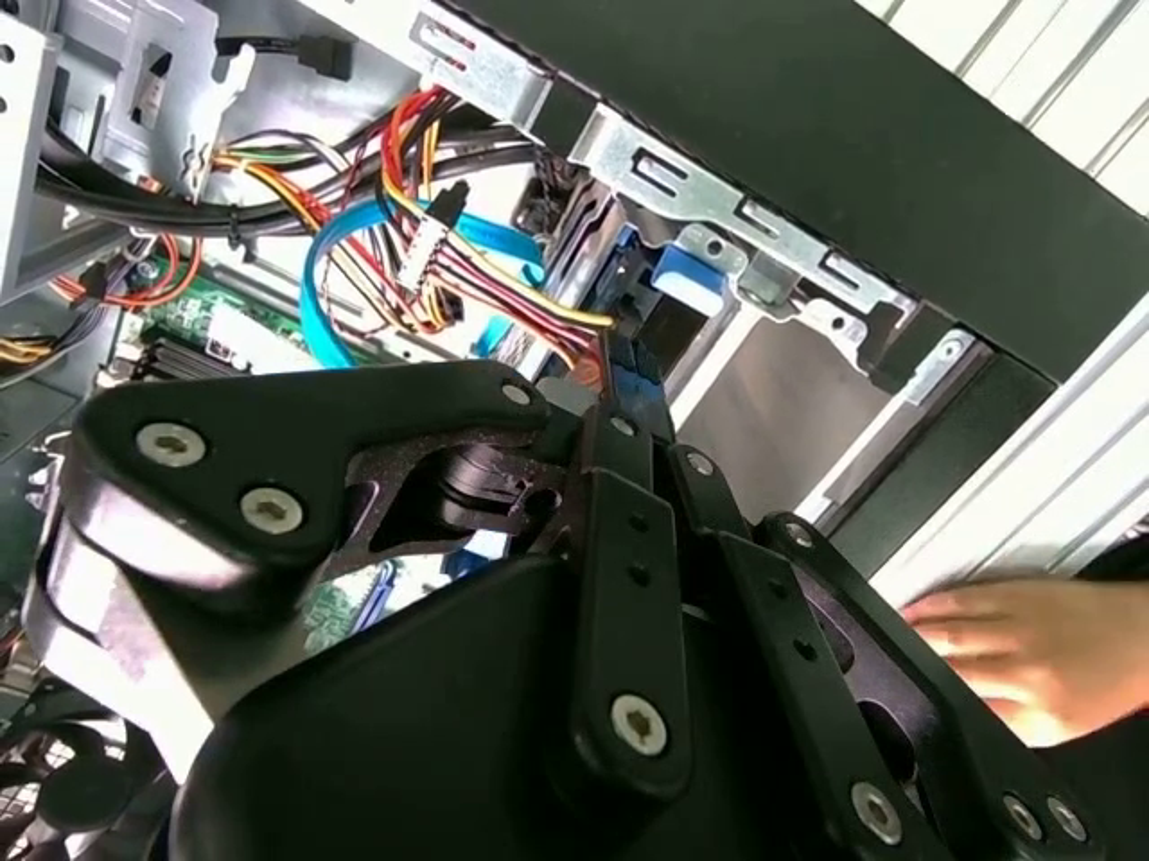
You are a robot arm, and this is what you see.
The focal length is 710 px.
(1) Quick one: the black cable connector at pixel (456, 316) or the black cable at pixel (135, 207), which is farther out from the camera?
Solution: black cable connector
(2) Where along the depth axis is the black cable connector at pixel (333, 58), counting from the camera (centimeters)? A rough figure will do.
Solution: 28
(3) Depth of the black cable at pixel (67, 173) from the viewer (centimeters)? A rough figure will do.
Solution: 21
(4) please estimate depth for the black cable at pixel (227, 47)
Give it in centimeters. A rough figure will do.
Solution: 23
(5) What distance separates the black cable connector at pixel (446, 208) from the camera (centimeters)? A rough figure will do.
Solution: 15
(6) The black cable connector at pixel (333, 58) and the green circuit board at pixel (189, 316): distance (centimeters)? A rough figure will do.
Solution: 13
